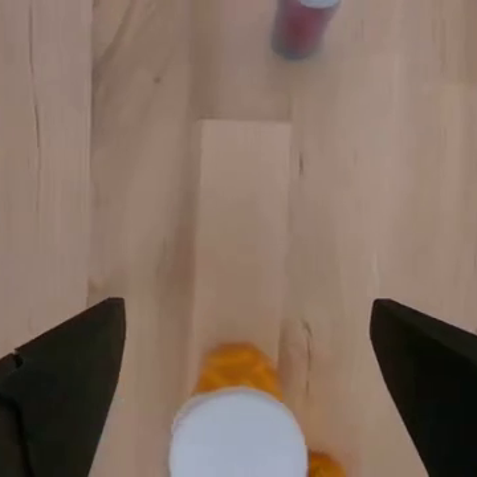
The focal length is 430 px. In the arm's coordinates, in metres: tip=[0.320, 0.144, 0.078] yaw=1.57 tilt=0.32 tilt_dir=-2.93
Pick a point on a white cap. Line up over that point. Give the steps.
White cap: at (236, 427)
Where the gripper would land: (249, 272)
Gap right in the image ≈ -0.005 m
Gap up in the image ≈ -0.042 m
Image right, in the arm's axes = (cos(yaw), sin(yaw)) = (cos(1.57), sin(1.57)) = (0.001, 1.000)
Image up, in the arm's axes = (-sin(yaw), cos(yaw)) = (-1.000, 0.001)
Move = gap right × image right + gap up × image up = -0.005 × (0.001, 1.000) + (-0.042) × (-1.000, 0.001) = (0.042, -0.005) m
Goal = tip + move = (0.320, 0.144) + (0.042, -0.005) = (0.362, 0.139) m
Distance to move = √(0.042² + (-0.005)²) = 0.042 m
Lined up already (within 0.02 m)? 0.042 ≥ 0.02, so no
